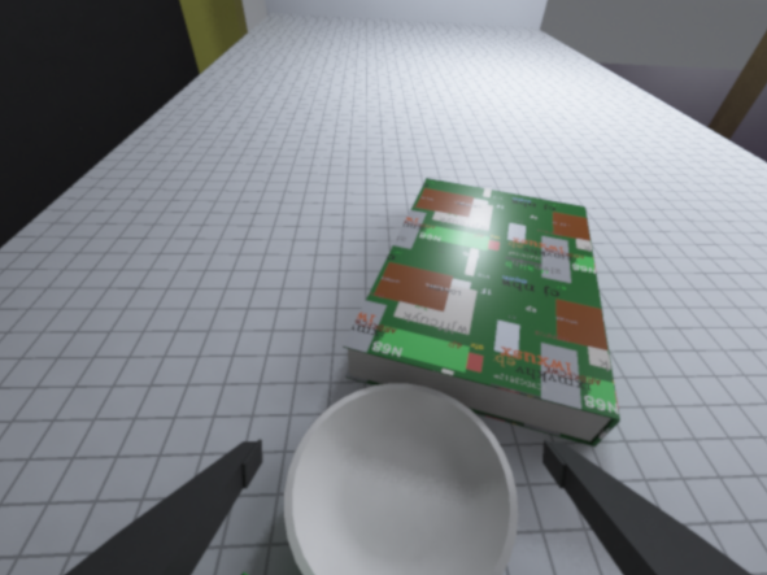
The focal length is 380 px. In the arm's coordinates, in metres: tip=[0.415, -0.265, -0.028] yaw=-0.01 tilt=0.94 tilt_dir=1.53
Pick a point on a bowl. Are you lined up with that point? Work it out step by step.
Bowl: at (400, 502)
Where the gripper would land, going straight down: (399, 475)
Gap right in the image ≈ 0.000 m
Gap up in the image ≈ -0.011 m
Image right, in the arm's axes = (cos(yaw), sin(yaw)) = (cos(-0.01), sin(-0.01)) = (1.000, -0.010)
Image up, in the arm's axes = (-sin(yaw), cos(yaw)) = (0.010, 1.000)
Move = gap right × image right + gap up × image up = 0.000 × (1.000, -0.010) + (-0.011) × (0.010, 1.000) = (0.000, -0.011) m
New position = tip + move = (0.415, -0.265) + (0.000, -0.011) = (0.415, -0.276) m
Distance to move = √(0.000² + (-0.011)²) = 0.011 m
Lined up (within 0.02 m)? 0.011 < 0.02, so yes
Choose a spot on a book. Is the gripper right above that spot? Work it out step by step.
Book: at (492, 312)
Where the gripper would land, going straight down: (399, 475)
Gap right in the image ≈ 0.051 m
Gap up in the image ≈ 0.079 m
Image right, in the arm's axes = (cos(yaw), sin(yaw)) = (cos(-0.01), sin(-0.01)) = (1.000, -0.010)
Image up, in the arm's axes = (-sin(yaw), cos(yaw)) = (0.010, 1.000)
Move = gap right × image right + gap up × image up = 0.051 × (1.000, -0.010) + 0.079 × (0.010, 1.000) = (0.052, 0.078) m
New position = tip + move = (0.415, -0.265) + (0.052, 0.078) = (0.467, -0.187) m
Distance to move = √(0.052² + 0.078²) = 0.094 m
Lined up (within 0.02 m)? 0.094 ≥ 0.02, so no
